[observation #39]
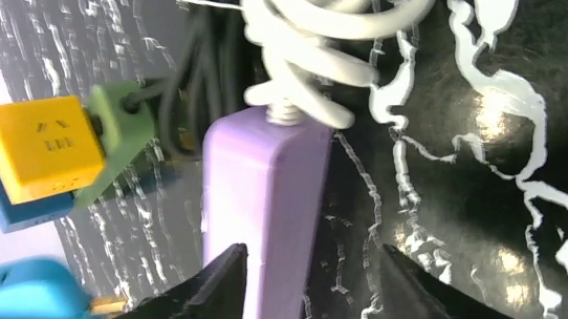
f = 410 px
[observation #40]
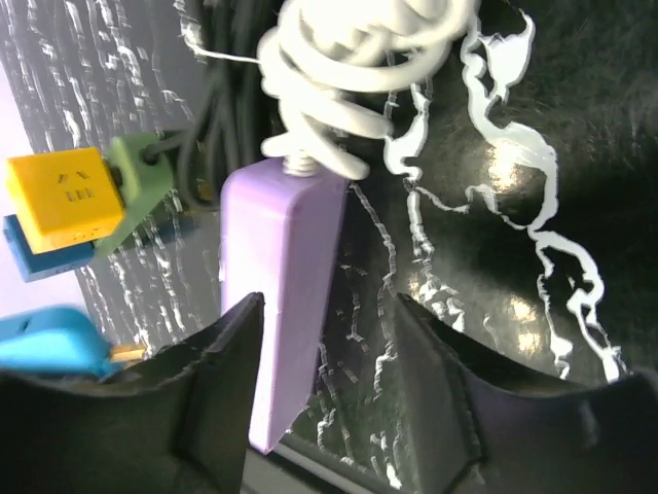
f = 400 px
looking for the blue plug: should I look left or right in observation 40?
Left
